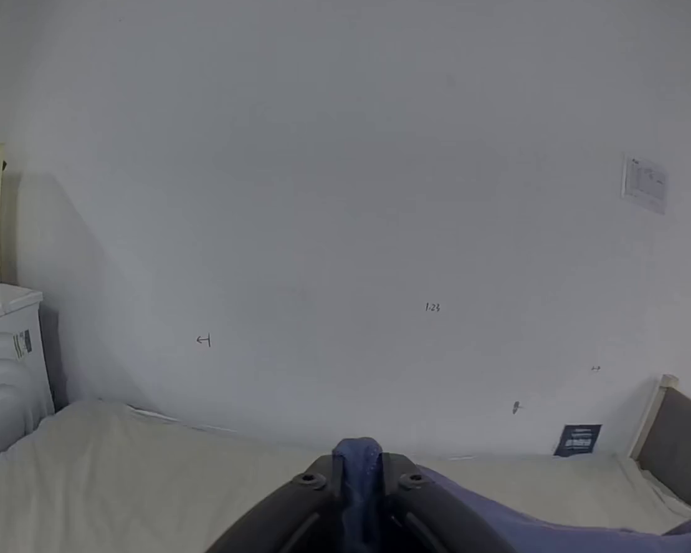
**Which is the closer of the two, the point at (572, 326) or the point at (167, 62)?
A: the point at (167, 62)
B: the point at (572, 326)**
A

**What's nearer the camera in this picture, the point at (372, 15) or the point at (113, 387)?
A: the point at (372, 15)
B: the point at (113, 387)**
A

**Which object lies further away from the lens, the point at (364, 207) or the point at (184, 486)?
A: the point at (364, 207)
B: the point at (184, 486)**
A

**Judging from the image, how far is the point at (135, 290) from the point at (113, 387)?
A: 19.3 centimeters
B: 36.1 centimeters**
B

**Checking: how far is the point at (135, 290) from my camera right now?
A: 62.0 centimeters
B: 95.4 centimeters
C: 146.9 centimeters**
B

